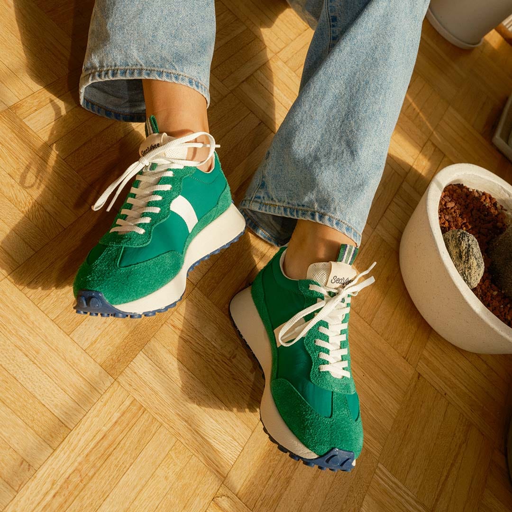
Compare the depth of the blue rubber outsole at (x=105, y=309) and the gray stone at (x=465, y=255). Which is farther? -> I'd go with the gray stone.
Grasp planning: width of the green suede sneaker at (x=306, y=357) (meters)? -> I'd put it at 0.103 meters.
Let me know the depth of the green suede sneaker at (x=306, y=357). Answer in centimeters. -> Roughly 78.5 centimeters from the viewpoint.
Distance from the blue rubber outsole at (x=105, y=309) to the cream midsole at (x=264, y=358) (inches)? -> That's roughly 8.2 inches.
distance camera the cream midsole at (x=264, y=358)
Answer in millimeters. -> I'd estimate 823 millimeters.
